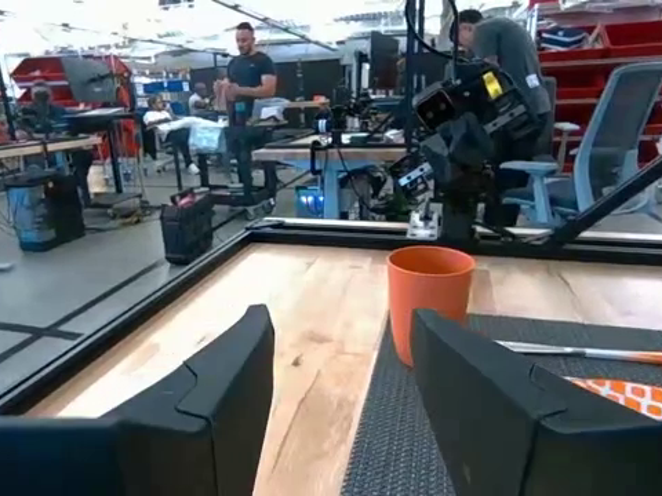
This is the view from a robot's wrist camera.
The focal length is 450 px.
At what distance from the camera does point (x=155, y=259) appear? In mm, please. Somewhere near 3246 millimetres.
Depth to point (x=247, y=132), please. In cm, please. Somewhere near 358.6 centimetres.
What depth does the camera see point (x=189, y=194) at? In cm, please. Its depth is about 327.2 centimetres.
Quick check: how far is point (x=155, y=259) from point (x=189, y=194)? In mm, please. It's about 545 millimetres.
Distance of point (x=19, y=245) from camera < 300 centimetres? No.
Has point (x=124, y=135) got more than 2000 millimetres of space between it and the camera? Yes.
